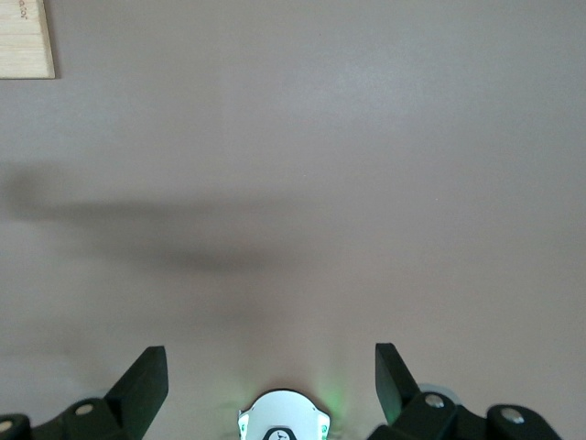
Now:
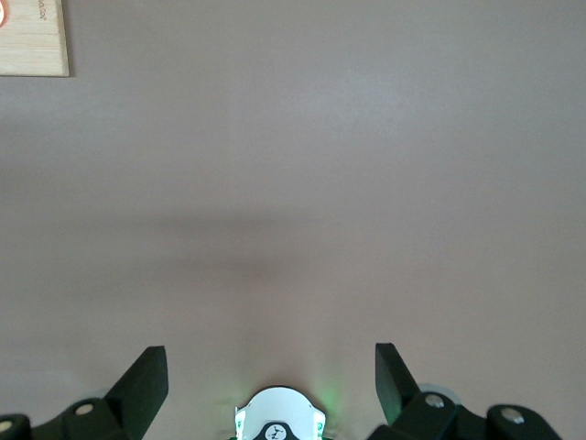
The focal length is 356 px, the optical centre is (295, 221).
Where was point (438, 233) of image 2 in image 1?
[442, 232]
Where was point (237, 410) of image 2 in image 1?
[241, 413]
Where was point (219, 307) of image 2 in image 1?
[219, 311]
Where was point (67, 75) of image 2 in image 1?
[53, 77]
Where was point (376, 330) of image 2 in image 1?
[379, 330]
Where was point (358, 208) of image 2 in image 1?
[359, 208]
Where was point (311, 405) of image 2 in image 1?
[315, 408]
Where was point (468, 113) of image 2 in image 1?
[473, 106]
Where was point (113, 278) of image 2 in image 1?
[111, 284]
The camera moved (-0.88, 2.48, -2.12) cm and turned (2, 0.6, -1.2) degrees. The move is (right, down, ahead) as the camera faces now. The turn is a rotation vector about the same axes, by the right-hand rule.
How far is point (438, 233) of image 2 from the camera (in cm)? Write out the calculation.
In image 1: (442, 232)
Lens distortion: small
Without the rotation = (442, 232) rotated by (-2, -0.6, 1.2) degrees = (438, 247)
Shift in y = 247 − 233 = 14 px
Pixels from centre = 247 − 221 = 26 px
Depth = (focal length × move down − pixels from centre × move ahead) ÷ shift = (356 × 2.48 − 26 × (-2.12)) ÷ 14 = (882.88 − (-55.12)) ÷ 14 = 938 ÷ 14 = 67.0 cm
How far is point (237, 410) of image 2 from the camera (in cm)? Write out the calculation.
In image 1: (241, 413)
Lens distortion: small
Without the rotation = (241, 413) rotated by (-2, -0.6, 1.2) degrees = (232, 428)
Shift in y = 428 − 410 = 18 px
Pixels from centre = 428 − 221 = 207 px
Depth = (focal length × move down − pixels from centre × move ahead) ÷ shift = (356 × 2.48 − 207 × (-2.12)) ÷ 18 = (882.88 − (-438.84)) ÷ 18 = 1321.72 ÷ 18 = 73.4 cm
